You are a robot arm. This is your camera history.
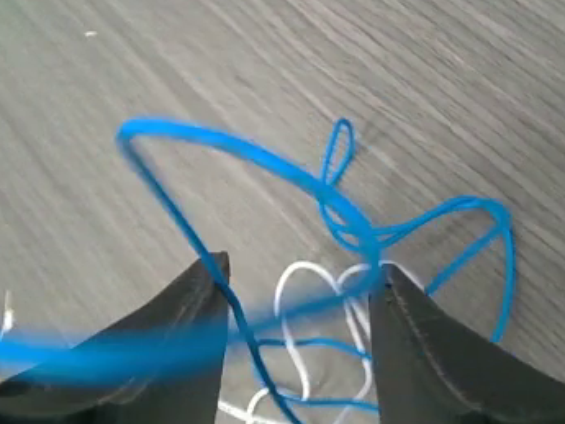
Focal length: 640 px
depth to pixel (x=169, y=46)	24.2 cm
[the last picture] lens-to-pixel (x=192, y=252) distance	23.3 cm
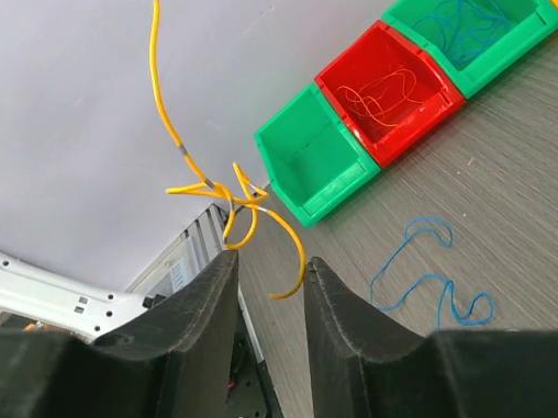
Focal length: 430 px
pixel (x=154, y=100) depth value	65.2 cm
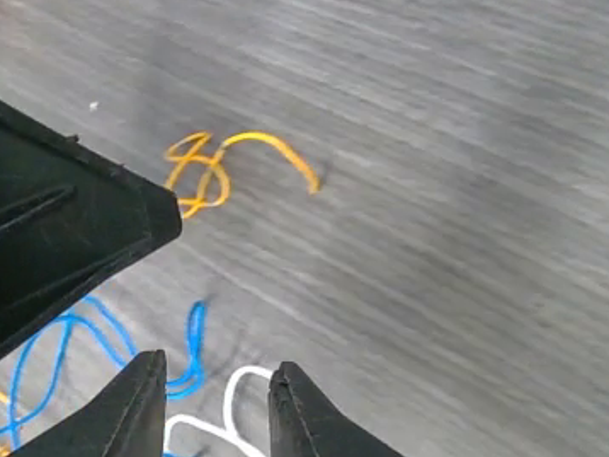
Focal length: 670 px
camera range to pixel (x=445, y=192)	18.7 cm
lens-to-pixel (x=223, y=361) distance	22.0 cm
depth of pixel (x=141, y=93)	24.0 cm
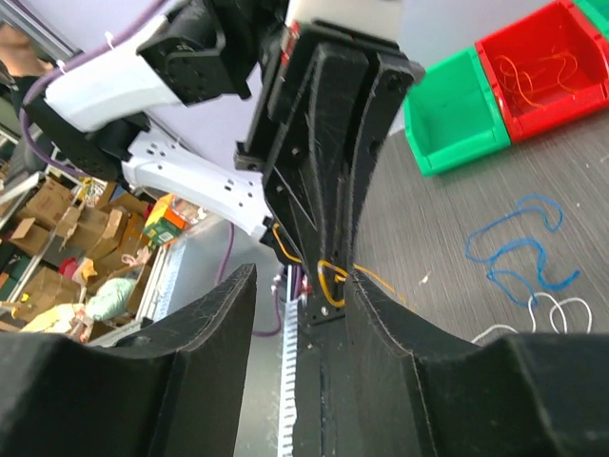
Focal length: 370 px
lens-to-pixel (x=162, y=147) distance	46.6 cm
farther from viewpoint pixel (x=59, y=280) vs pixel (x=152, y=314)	pixel (x=59, y=280)
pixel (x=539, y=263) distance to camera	40.1 cm
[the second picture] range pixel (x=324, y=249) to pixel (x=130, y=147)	35.9 cm
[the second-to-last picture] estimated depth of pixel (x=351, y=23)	20.1 cm
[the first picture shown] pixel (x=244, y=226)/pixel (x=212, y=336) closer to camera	pixel (x=212, y=336)
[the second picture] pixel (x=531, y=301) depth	36.2 cm
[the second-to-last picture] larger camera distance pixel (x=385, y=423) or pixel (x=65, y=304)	pixel (x=385, y=423)
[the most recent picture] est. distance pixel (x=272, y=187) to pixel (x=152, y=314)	73.7 cm
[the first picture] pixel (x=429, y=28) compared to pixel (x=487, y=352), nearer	pixel (x=487, y=352)
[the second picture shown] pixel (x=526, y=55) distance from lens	49.0 cm
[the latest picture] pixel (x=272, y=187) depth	22.3 cm
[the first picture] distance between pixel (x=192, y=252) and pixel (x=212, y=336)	11.1 cm
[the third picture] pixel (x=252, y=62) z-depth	21.7 cm
